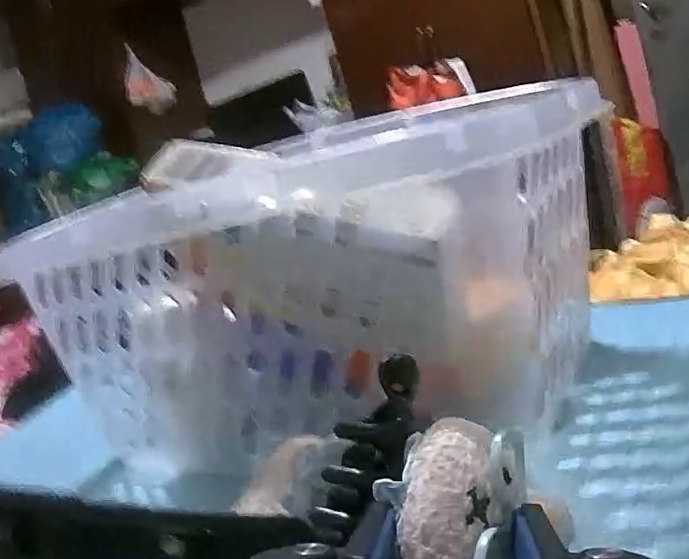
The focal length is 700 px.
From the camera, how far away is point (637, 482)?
212mm

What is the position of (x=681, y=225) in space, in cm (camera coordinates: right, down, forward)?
(59.0, -10.8, 114.0)

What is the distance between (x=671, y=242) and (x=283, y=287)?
41.14 inches

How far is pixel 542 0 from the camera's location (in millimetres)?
2328

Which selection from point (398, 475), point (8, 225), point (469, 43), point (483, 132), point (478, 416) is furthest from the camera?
point (8, 225)

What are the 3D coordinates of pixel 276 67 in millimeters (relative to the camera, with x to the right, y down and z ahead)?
(-353, -1032, 3309)

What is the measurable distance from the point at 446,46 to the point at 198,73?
5.270ft

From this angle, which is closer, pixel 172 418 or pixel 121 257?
pixel 121 257

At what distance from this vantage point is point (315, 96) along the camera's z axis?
3.211 m

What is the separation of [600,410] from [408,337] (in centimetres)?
9.5

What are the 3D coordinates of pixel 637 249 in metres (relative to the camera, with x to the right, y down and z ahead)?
(0.510, -0.060, 1.153)

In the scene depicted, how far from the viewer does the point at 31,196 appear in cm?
313.4

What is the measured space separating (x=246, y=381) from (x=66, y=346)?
115 mm

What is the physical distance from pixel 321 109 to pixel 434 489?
291.1cm

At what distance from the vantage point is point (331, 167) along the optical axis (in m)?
0.209

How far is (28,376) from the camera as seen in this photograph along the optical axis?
1.397 metres

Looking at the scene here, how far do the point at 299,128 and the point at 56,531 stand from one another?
9.500ft

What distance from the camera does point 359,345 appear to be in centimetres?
24.3

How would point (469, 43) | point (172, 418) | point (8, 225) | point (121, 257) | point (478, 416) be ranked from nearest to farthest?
point (478, 416)
point (121, 257)
point (172, 418)
point (469, 43)
point (8, 225)

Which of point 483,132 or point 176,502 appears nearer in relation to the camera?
point 483,132

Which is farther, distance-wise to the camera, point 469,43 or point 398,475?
point 469,43

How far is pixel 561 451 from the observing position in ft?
0.811

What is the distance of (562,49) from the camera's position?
241.7 centimetres
